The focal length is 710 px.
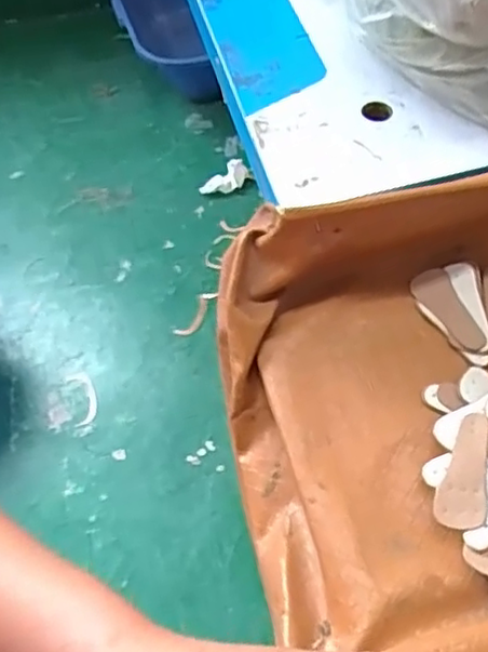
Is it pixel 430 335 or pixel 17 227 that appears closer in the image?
pixel 430 335

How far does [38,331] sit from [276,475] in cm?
101.8

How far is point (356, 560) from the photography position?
345 millimetres

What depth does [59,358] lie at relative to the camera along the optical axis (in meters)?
1.303

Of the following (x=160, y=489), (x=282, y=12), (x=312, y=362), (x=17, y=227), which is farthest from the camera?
(x=17, y=227)

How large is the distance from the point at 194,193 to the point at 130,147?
0.790 feet

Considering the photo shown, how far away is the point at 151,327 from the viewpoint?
1327 mm

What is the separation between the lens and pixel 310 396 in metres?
0.396

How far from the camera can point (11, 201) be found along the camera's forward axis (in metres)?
1.565

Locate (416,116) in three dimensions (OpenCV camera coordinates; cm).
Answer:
(10.6, -12.8, 41.9)

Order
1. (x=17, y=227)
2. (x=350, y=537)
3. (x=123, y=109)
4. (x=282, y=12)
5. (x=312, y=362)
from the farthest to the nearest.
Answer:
(x=123, y=109) → (x=17, y=227) → (x=282, y=12) → (x=312, y=362) → (x=350, y=537)

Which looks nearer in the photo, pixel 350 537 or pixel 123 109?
pixel 350 537

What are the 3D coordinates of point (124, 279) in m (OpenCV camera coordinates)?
(-0.222, -0.091, 1.397)

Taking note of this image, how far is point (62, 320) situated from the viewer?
4.460 ft

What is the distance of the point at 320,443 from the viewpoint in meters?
0.381

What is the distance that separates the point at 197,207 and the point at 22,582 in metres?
1.246

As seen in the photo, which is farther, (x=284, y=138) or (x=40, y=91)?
(x=40, y=91)

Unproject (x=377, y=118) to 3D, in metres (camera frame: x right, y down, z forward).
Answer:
(0.082, -0.127, 0.420)

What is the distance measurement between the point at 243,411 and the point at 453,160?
0.192 m

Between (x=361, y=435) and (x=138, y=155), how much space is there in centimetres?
134.9

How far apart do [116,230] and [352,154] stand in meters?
1.125

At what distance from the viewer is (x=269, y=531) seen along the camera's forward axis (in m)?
0.401

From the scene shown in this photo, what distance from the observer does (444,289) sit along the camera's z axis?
1.401 ft
